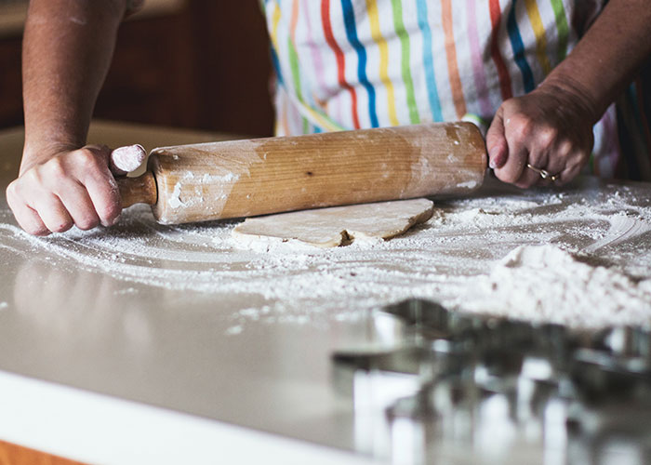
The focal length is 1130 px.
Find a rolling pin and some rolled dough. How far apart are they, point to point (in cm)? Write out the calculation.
Rolling pin: pixel (308, 170), depth ≈ 90.8 cm
Rolled dough: pixel (337, 223), depth ≈ 88.5 cm
Gap across the image ≈ 4.8 cm
Depth gap = 90.8 − 88.5 = 2.3 cm
Distance = √(gap across the image² + depth gap²) = √(4.8² + 2.3²) = 5.3 cm
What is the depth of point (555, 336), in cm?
63.0
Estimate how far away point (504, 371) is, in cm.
62.5
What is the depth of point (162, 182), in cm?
87.4
